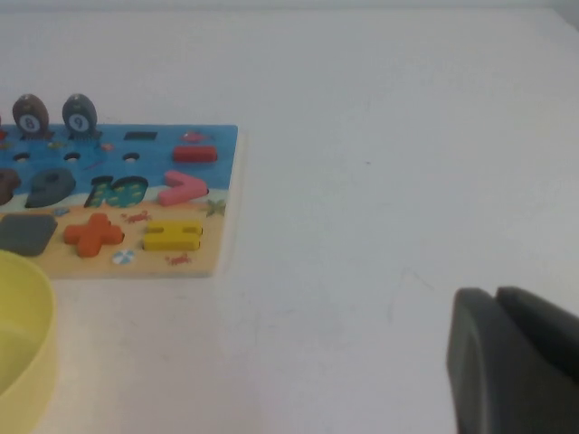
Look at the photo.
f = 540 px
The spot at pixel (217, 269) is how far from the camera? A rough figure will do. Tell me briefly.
Somewhere near 33 cm.
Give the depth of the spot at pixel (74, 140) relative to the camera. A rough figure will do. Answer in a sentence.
That's 45 cm.
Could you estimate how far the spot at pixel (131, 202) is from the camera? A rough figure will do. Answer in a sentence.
Its depth is about 37 cm.
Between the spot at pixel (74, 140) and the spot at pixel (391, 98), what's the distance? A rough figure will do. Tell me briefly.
About 28 cm apart.
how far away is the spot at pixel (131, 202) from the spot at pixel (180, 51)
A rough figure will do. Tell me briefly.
roughly 30 cm
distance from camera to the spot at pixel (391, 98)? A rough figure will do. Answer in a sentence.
It's about 50 cm away.
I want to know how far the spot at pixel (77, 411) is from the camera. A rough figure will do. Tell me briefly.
25 cm, roughly.
